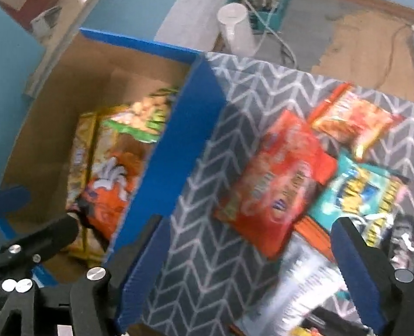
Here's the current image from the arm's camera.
Prompt: please estimate depth for the spot at (341, 136)
(in mm)
Response: 276

Prompt: please estimate depth for the red bag at (279, 184)
(in mm)
Response: 282

Prompt: please estimate depth for the spot at (246, 328)
(in mm)
Response: 246

Prompt: please estimate depth for the spot at (391, 89)
(in mm)
Response: 915

